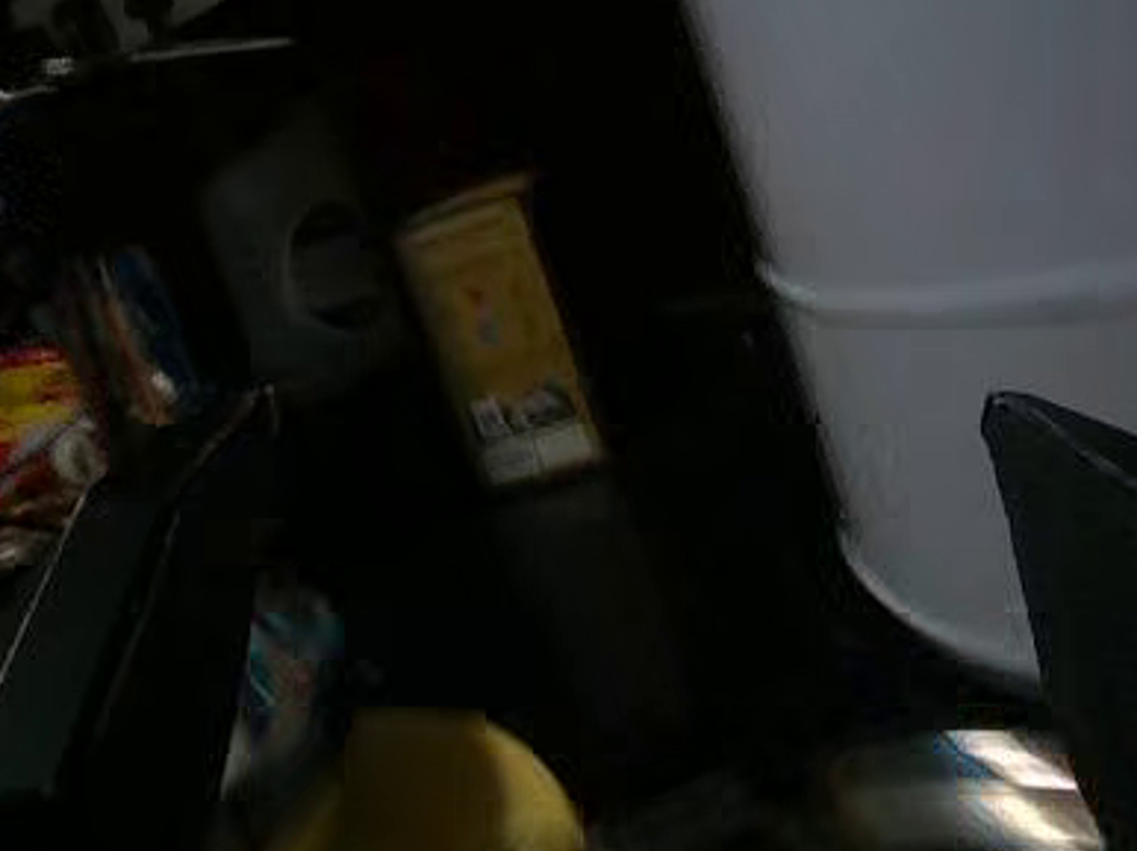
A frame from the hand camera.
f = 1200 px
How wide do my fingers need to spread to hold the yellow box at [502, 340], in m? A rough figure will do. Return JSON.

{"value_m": 0.07}

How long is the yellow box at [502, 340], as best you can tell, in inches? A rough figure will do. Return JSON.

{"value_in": 6}

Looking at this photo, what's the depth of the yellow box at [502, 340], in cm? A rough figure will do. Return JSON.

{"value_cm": 60}

